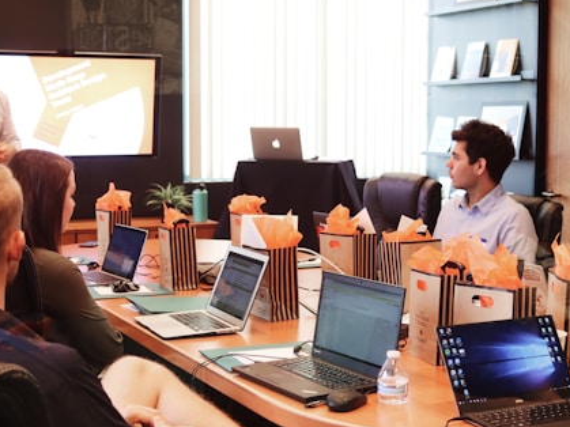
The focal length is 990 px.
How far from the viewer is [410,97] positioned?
764 centimetres

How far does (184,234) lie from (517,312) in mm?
1648

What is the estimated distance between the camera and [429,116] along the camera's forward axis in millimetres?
7445

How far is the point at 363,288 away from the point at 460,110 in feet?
15.7

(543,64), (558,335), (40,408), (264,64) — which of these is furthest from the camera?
(264,64)

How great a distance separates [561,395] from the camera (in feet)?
7.18

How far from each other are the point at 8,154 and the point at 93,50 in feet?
4.02

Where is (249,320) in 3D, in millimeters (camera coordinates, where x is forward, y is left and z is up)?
(3158, 112, -340)

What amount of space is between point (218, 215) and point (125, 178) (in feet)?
2.45

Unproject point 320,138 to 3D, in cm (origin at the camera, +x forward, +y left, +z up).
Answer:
(777, -28, 59)

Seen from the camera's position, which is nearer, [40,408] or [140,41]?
[40,408]

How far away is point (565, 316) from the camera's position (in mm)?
2475

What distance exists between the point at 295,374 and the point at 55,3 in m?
4.78

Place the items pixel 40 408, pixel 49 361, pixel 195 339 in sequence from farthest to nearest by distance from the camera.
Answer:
pixel 195 339 → pixel 49 361 → pixel 40 408

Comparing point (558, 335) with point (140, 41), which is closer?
point (558, 335)

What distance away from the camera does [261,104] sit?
7.53 metres

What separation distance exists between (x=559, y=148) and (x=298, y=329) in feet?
12.4

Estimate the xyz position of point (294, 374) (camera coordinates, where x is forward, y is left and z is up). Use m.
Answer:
(2.43, -0.02, -0.40)

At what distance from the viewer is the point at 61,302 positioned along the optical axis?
2809mm

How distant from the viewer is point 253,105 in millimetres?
7496

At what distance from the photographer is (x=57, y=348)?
1746 millimetres

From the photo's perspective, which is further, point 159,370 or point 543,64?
point 543,64

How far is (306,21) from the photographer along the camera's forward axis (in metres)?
7.62
